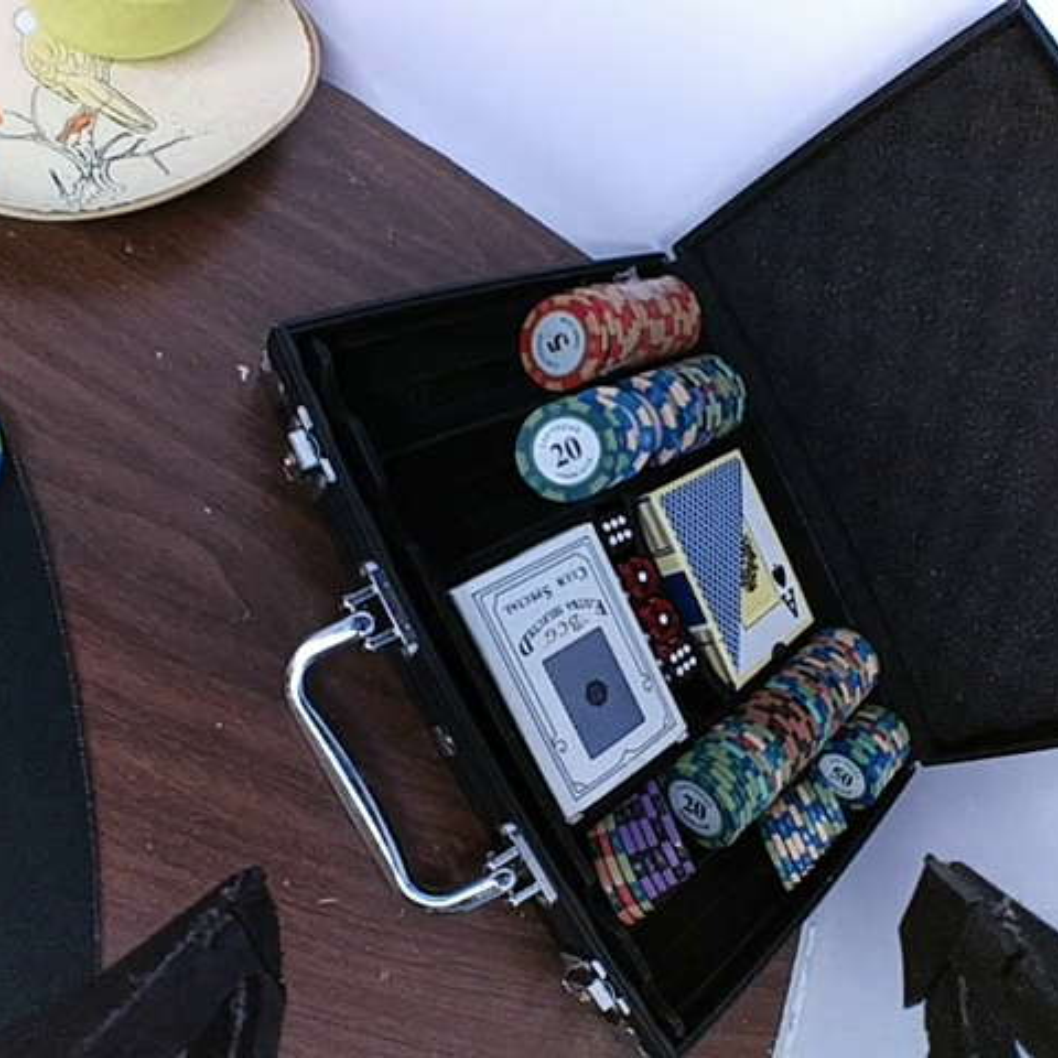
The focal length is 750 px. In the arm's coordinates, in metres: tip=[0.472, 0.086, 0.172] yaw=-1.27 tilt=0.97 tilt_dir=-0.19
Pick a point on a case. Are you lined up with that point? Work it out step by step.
Case: pixel (997, 446)
Where the gripper would land if it went straight down: (320, 858)
Gap right in the image: about 0.226 m
Gap up in the image: about 0.154 m
Image right, in the arm's axes = (cos(yaw), sin(yaw)) = (cos(-1.27), sin(-1.27)) = (0.296, -0.955)
Image up, in the arm's axes = (-sin(yaw), cos(yaw)) = (0.955, 0.296)
Move = gap right * image right + gap up * image up = 0.226 * (0.296, -0.955) + 0.154 * (0.955, 0.296) = (0.214, -0.170) m
Goal = tip + move = (0.472, 0.086) + (0.214, -0.170) = (0.686, -0.084) m
Distance to move = sqrt(0.214^2 + (-0.170)^2) = 0.273 m
Lined up (within 0.02 m)? 0.273 >= 0.02, so no
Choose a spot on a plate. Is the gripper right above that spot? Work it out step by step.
Plate: pixel (36, 131)
Where the gripper would land if it went straight down: (320, 858)
Gap right in the image: about -0.163 m
Gap up in the image: about 0.237 m
Image right, in the arm's axes = (cos(yaw), sin(yaw)) = (cos(-1.27), sin(-1.27)) = (0.296, -0.955)
Image up, in the arm's axes = (-sin(yaw), cos(yaw)) = (0.955, 0.296)
Move = gap right * image right + gap up * image up = -0.163 * (0.296, -0.955) + 0.237 * (0.955, 0.296) = (0.178, 0.226) m
Goal = tip + move = (0.472, 0.086) + (0.178, 0.226) = (0.650, 0.312) m
Distance to move = sqrt(0.178^2 + 0.226^2) = 0.288 m
Lined up (within 0.02 m)? 0.288 >= 0.02, so no
